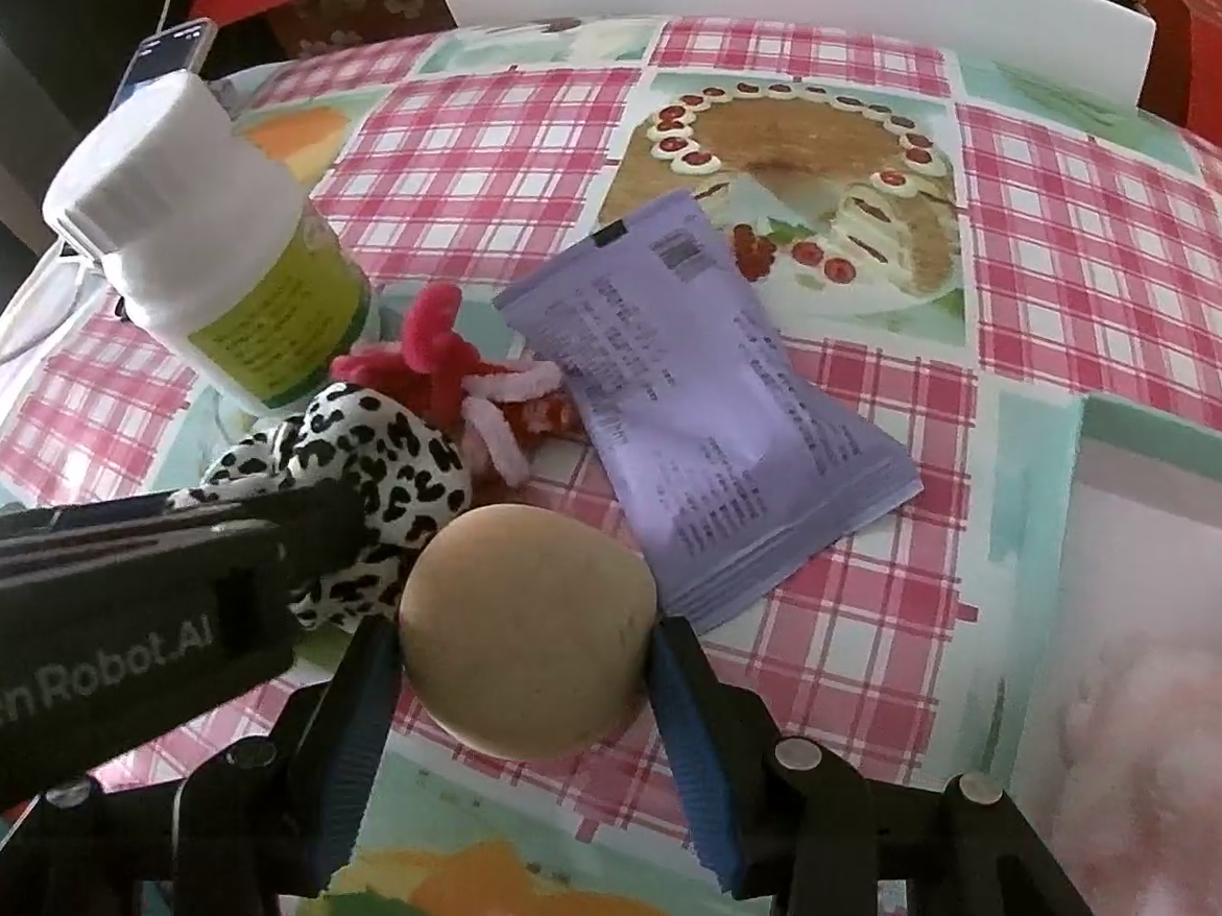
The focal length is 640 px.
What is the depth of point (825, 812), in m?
0.062
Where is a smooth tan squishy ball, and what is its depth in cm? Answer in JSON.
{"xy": [526, 613], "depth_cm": 11.0}
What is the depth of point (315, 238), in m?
0.157
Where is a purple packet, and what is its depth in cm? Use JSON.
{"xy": [735, 463], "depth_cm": 12.5}
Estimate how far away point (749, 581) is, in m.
0.125
